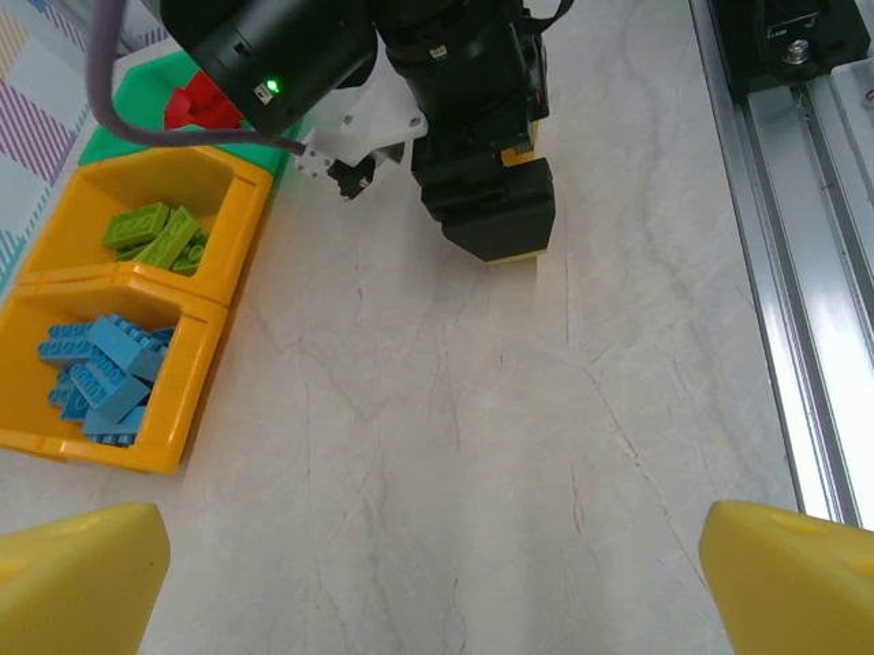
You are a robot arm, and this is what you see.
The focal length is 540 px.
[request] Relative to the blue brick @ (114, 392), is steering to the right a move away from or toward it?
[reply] away from
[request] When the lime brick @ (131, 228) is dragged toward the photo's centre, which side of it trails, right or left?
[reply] left
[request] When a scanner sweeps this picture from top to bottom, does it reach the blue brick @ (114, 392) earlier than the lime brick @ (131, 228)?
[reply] no
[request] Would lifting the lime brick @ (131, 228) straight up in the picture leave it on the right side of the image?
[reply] no
